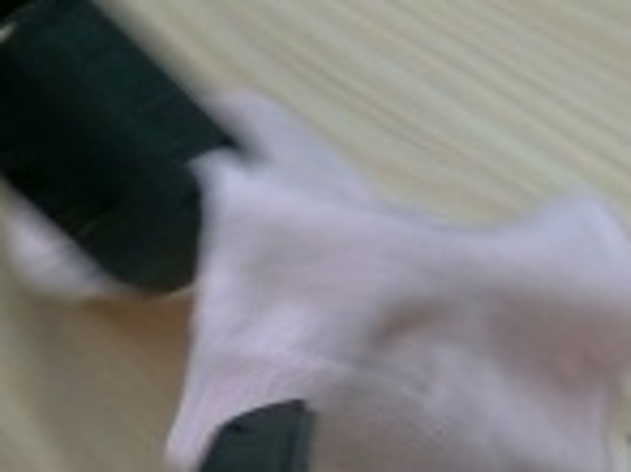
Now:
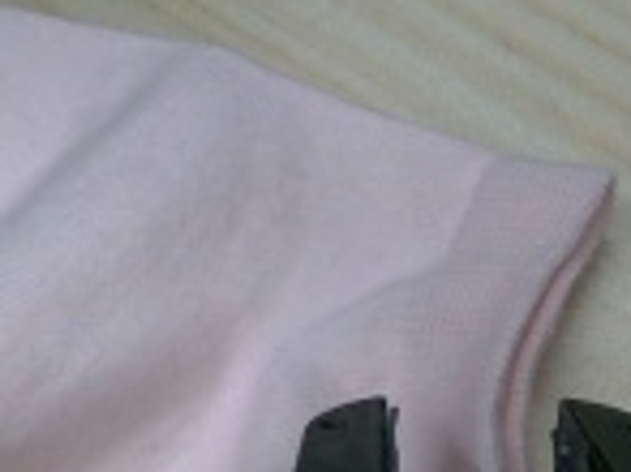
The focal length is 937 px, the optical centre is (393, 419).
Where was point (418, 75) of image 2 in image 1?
[550, 173]
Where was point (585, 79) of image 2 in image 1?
out of view
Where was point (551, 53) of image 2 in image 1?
out of view
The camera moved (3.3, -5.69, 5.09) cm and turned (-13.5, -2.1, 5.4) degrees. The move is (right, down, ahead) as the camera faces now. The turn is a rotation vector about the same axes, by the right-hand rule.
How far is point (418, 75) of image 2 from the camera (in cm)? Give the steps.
Same point in image 1: (550, 173)
Lens distortion: small
With the camera's turn undone = (550, 173) rotated by (13.5, 2.1, -5.4) degrees = (566, -104)
Parallax in y = -104 - 75 = -179 px
Pixels from centre = -104 - 419 = -523 px
Depth = (focal length * move down - pixels from centre * move ahead) / parallax = (937 * (-5.69) - (-523) * 5.09) / (-179) = (-5331.53 - (-2662.07)) / (-179) = -2669.46 / (-179) = 14.9 cm
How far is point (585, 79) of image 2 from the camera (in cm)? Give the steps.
Same point in image 1: out of view, so can't triangulate
Depth by eye ≈ 14.6 cm
